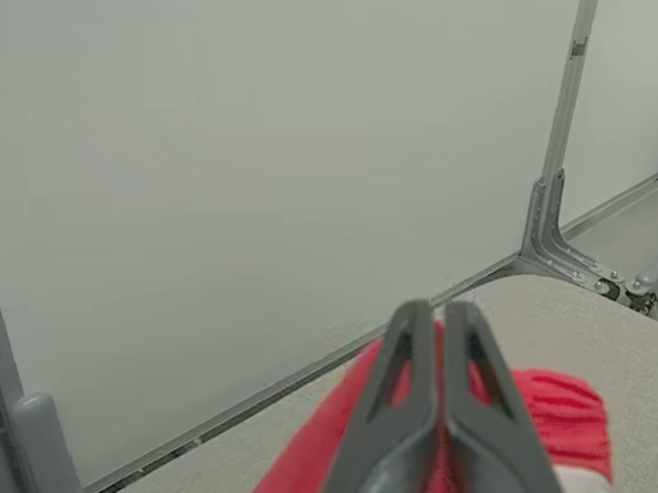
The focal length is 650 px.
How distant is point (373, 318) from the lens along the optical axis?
3.511ft

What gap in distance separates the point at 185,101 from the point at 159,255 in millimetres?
170

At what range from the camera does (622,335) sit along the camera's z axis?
584 millimetres

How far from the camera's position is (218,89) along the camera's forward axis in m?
0.726

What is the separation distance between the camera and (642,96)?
4.619 ft

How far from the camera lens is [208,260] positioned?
0.805 m

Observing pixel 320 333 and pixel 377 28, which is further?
pixel 320 333

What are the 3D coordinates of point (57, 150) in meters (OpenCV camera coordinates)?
(-0.241, -0.086, 0.643)

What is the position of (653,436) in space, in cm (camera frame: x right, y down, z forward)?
(24.7, 14.7, 45.9)

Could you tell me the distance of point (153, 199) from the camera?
0.725m

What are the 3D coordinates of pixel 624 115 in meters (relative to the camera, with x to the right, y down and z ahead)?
(0.662, -0.299, 1.389)

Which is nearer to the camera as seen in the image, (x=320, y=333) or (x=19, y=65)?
(x=19, y=65)

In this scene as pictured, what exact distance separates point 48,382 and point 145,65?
0.340m

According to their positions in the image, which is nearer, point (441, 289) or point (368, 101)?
point (368, 101)

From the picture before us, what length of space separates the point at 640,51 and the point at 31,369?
1263 millimetres

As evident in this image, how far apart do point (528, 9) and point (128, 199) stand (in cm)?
70.7

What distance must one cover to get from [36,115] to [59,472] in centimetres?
38.4

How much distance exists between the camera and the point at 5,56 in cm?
58.5

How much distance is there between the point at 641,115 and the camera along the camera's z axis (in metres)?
1.442

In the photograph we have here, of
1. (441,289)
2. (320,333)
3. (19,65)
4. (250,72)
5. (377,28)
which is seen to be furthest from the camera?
(441,289)

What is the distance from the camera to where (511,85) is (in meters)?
1.083

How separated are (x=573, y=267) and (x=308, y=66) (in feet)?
2.611

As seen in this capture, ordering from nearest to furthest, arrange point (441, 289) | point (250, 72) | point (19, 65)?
point (19, 65) < point (250, 72) < point (441, 289)
